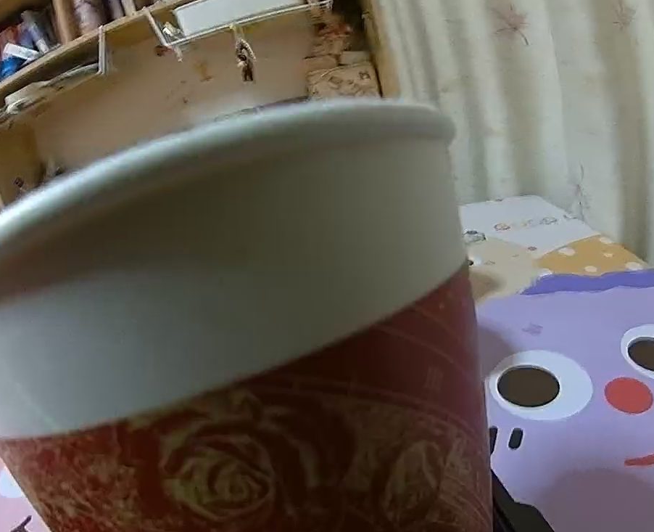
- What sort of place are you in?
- A room with shelves and a curtain.
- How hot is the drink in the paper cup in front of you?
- I can't tell from the photo whether the cup holds a drink, let alone how hot it is.
- Please compute the straight-line distance between the tall red cup at pixel x=259, y=472 and pixel x=587, y=91. Report lengths in mm.
- 525 millimeters
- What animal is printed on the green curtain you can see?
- The curtain is cream-coloured, with a plant-like pattern.
- When you look at this photo, can you tell me which of the two, pixel x=467, y=34 or pixel x=296, y=406, is positioned farther away from the camera that took it?
- pixel x=467, y=34
